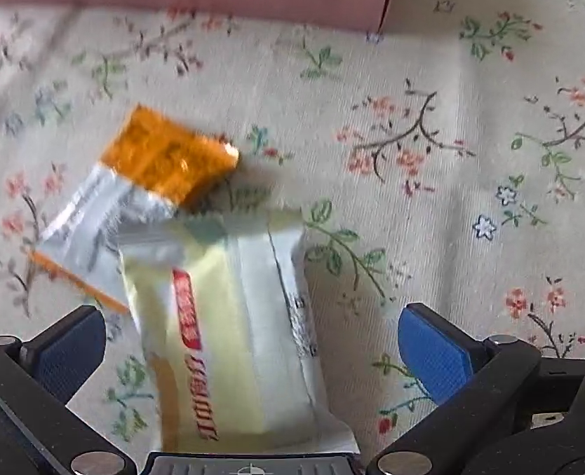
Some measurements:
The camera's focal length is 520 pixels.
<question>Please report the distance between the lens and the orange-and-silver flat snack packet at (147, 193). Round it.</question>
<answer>about 7 in</answer>
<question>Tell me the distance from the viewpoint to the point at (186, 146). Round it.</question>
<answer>about 7 in</answer>
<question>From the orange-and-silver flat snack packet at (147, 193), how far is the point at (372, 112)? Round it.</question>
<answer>about 4 in</answer>
